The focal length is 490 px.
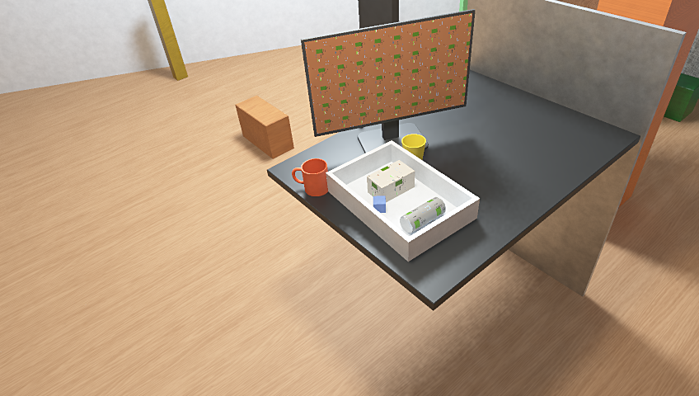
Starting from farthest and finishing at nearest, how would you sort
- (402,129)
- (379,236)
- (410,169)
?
(402,129), (410,169), (379,236)

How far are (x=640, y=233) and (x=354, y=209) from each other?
5.846 ft

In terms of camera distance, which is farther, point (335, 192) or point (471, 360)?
point (471, 360)

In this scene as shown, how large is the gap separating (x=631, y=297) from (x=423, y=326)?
94.1cm

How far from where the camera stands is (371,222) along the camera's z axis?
54.06 inches

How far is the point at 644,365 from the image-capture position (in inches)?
75.88

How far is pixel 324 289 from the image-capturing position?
232.5 centimetres

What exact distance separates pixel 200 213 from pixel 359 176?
1.540 m

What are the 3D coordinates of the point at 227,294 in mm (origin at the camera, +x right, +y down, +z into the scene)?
(-588, 466, 2345)

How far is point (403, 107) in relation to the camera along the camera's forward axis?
5.358 ft

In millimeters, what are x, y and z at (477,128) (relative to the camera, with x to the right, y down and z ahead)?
(458, -249, 1743)

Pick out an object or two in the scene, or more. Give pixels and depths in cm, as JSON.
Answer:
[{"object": "can", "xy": [422, 214], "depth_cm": 135.0}, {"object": "cube", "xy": [380, 204], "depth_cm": 141.5}, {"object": "cup", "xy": [415, 143], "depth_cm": 160.7}, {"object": "monitor", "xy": [388, 75], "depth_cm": 154.3}]

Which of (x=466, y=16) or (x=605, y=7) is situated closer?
(x=466, y=16)

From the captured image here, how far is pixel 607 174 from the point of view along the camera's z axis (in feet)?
5.917

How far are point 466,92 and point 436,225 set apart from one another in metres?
0.596

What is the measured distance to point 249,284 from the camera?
7.827 feet

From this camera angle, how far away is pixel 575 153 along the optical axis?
159.0 cm

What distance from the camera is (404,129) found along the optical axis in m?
1.755
